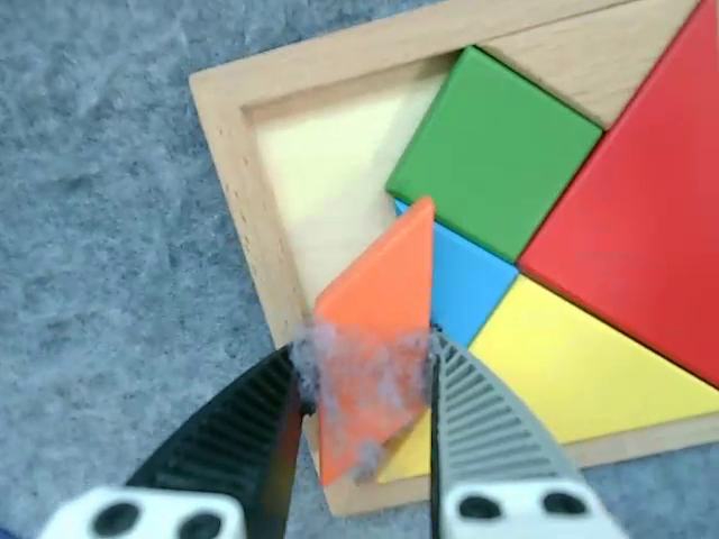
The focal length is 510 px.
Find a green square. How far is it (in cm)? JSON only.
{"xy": [495, 151], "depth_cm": 11.6}
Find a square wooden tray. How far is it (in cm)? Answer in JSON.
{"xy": [310, 120], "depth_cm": 12.2}
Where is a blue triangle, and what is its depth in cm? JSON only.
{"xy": [473, 280], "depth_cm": 12.5}
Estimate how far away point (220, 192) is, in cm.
13.0
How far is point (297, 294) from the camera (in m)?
0.13
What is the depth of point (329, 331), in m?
0.11
